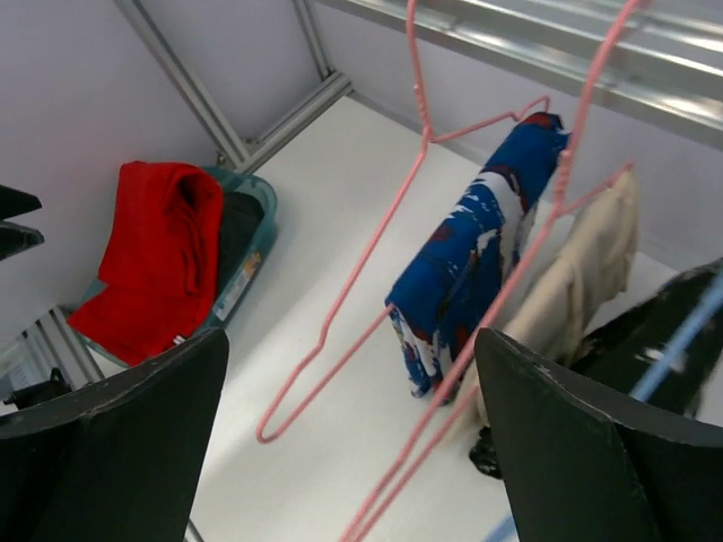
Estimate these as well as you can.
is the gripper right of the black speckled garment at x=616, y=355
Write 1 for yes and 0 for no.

0

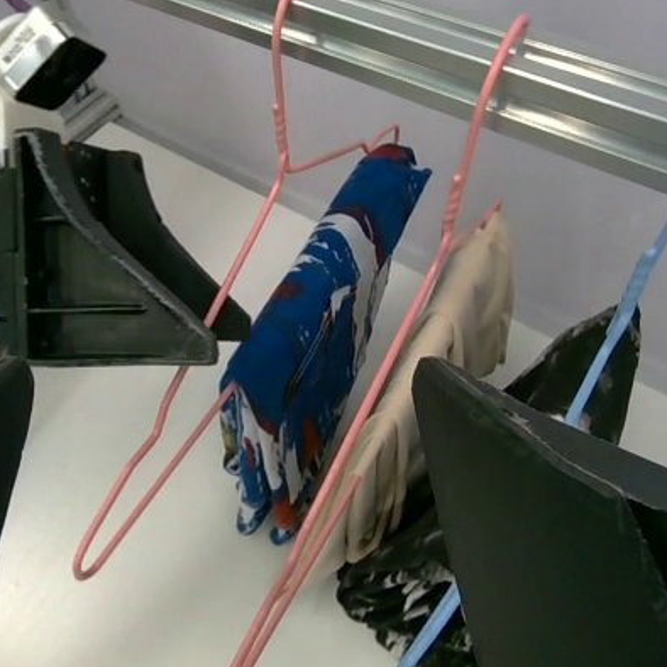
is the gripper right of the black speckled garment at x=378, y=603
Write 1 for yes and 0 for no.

0

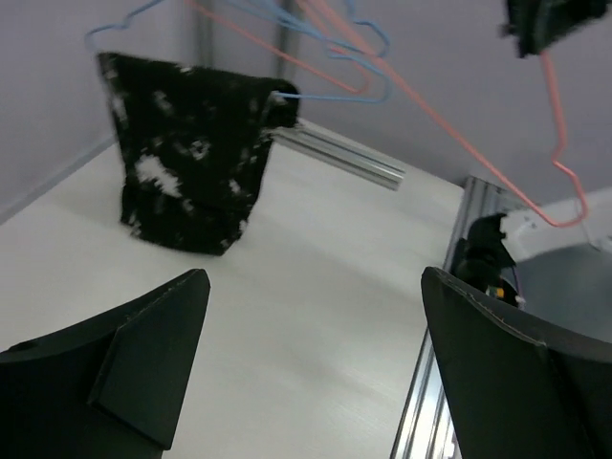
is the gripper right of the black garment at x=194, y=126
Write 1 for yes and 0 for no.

1

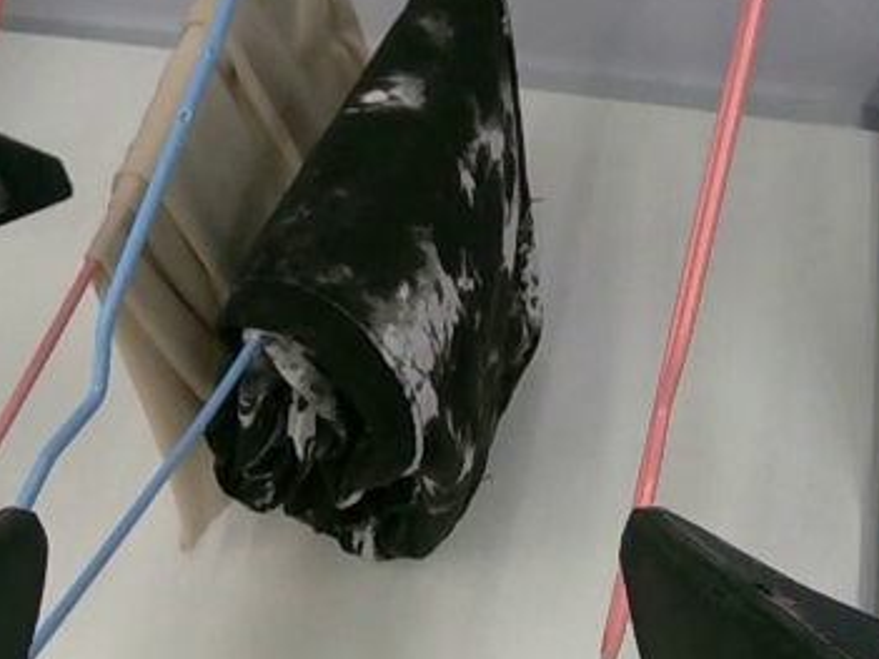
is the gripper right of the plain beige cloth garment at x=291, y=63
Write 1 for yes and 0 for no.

1

